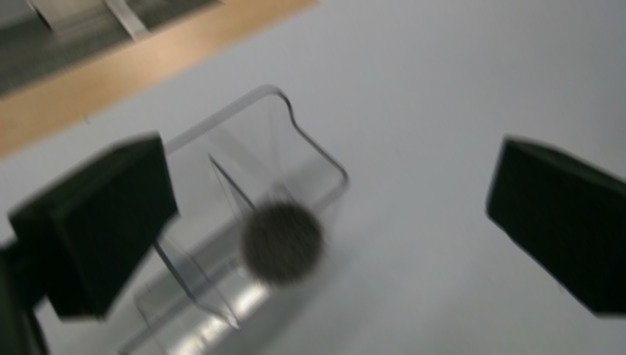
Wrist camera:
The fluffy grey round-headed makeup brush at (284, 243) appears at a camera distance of nine centimetres.
